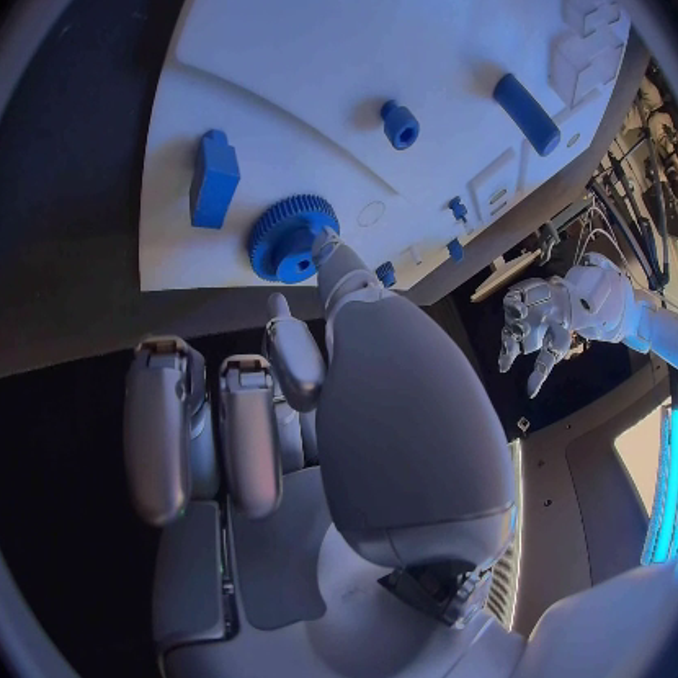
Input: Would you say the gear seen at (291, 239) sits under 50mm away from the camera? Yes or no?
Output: no
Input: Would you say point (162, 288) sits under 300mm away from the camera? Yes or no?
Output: yes
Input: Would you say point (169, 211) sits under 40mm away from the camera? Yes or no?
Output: no
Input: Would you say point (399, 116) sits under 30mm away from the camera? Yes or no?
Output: no
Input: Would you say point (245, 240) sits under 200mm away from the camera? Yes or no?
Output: yes
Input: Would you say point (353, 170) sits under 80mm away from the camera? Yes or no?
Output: no
